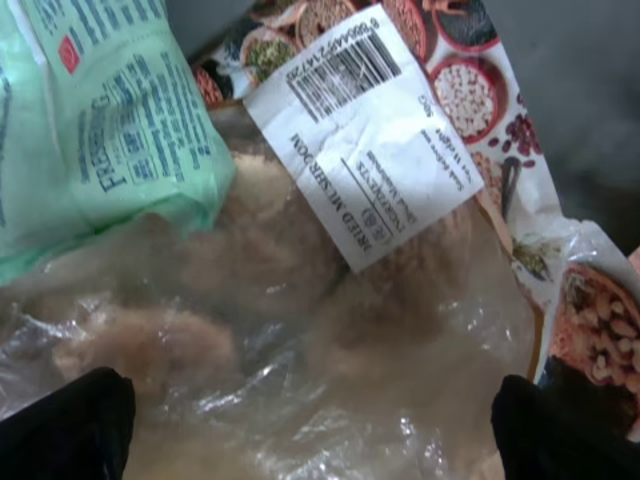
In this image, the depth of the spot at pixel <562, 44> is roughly 0.127 metres.
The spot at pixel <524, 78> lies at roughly 0.131 metres from the camera.
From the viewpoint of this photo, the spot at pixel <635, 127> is 0.133 metres away.
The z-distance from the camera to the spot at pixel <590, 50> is 0.127 metres.
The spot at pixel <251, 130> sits 0.123 metres from the camera.
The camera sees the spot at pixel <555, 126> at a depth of 0.135 metres.
